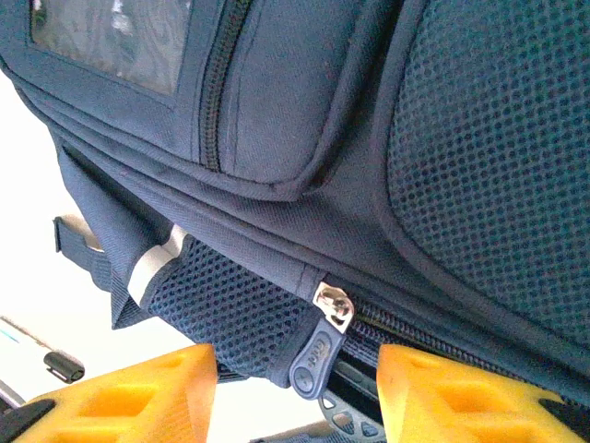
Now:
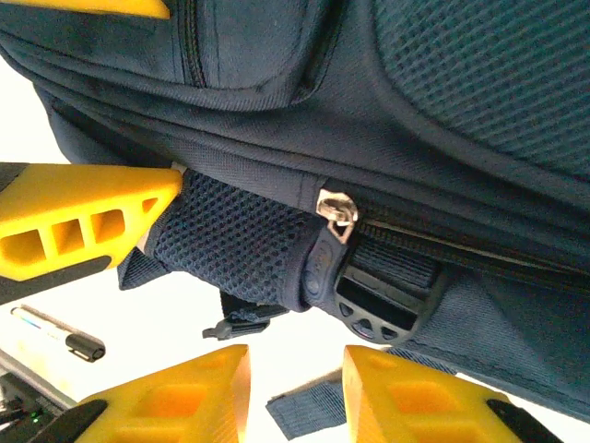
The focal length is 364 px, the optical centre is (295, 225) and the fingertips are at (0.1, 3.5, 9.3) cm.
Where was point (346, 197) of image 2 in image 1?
[343, 293]
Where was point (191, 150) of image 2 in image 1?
[197, 221]
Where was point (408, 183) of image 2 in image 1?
[402, 292]
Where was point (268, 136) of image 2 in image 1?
[275, 223]
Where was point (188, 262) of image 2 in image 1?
[180, 325]
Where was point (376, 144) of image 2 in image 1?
[375, 252]
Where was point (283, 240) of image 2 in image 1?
[280, 325]
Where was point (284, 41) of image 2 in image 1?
[300, 151]
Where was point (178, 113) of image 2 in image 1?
[190, 185]
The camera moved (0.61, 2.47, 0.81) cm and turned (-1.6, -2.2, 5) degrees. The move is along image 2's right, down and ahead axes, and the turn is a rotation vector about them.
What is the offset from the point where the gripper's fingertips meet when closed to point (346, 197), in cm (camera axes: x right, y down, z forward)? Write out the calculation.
Match in image 1: (343, 293)
Lens distortion: small
Without the rotation = (343, 293) rotated by (1.6, 2.2, -5) degrees = (362, 278)
Parallax in y = 278 - 197 = 81 px
Pixels from centre = 278 - 225 = 53 px
Depth = (focal length * move down - pixels from centre * move ahead) / parallax = (364 * 2.47 - 53 * 0.81) / 81 = (899.08 - 42.93) / 81 = 856.15 / 81 = 10.6 cm
Right of the camera = (x - centre x) * depth / focal length = (346 - 295) * 10.6 / 364 = 1.5 cm
Down from the camera = (y - centre y) * depth / focal length = (197 - 225) * 10.6 / 364 = -0.8 cm
From the fingertips = (right, down, depth) - fingertips = (1.5, -0.8, 10.6) - (0.1, 3.5, 9.3) = (1.4, -4.3, 1.3) cm
Between the fingers? no
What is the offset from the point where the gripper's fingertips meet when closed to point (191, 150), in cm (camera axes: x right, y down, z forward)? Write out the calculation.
Match in image 1: (197, 221)
Lens distortion: small
Without the rotation = (197, 221) rotated by (1.6, 2.2, -5) degrees = (211, 219)
Parallax in y = 219 - 150 = 69 px
Pixels from centre = 219 - 225 = -6 px
Depth = (focal length * move down - pixels from centre * move ahead) / parallax = (364 * 2.47 - (-6) * 0.81) / 69 = (899.08 - (-4.86)) / 69 = 903.94 / 69 = 13.1 cm
Right of the camera = (x - centre x) * depth / focal length = (191 - 295) * 13.1 / 364 = -3.7 cm
Down from the camera = (y - centre y) * depth / focal length = (150 - 225) * 13.1 / 364 = -2.7 cm
From the fingertips = (right, down, depth) - fingertips = (-3.7, -2.7, 13.1) - (0.1, 3.5, 9.3) = (-3.8, -6.2, 3.8) cm
Between the fingers? no
